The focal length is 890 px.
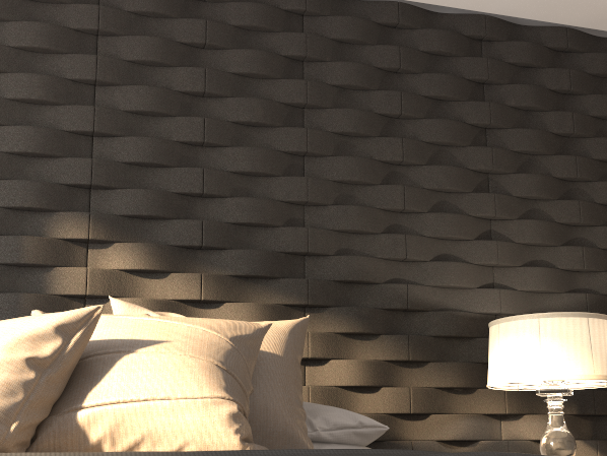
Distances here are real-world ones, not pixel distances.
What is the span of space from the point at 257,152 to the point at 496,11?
4.17 feet

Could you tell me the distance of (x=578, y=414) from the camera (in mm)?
3533

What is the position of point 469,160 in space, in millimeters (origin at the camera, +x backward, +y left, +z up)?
(-3679, -686, 276)

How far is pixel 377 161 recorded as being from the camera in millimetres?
3558

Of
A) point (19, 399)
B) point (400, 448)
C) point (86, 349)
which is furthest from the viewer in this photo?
point (400, 448)

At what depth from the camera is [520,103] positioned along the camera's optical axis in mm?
3801

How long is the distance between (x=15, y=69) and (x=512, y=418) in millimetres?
2281

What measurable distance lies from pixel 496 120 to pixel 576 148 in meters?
0.41

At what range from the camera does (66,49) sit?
10.9ft

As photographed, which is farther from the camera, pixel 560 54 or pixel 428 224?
pixel 560 54

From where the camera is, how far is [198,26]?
347 cm

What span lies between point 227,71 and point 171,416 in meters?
1.78

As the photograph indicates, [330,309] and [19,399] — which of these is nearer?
[19,399]

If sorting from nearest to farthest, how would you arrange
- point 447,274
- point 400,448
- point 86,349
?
point 86,349, point 400,448, point 447,274

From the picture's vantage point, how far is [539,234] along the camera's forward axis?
366 cm

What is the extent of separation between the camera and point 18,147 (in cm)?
317

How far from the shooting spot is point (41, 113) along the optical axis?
3.26 m

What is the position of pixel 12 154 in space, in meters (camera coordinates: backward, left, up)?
(-3.18, 1.02, 0.26)

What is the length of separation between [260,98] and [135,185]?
24.0 inches

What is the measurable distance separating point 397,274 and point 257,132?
77cm

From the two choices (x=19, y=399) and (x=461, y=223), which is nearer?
(x=19, y=399)

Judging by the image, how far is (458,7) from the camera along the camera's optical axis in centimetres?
382

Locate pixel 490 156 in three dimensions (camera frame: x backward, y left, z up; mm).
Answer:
(-3689, -776, 293)
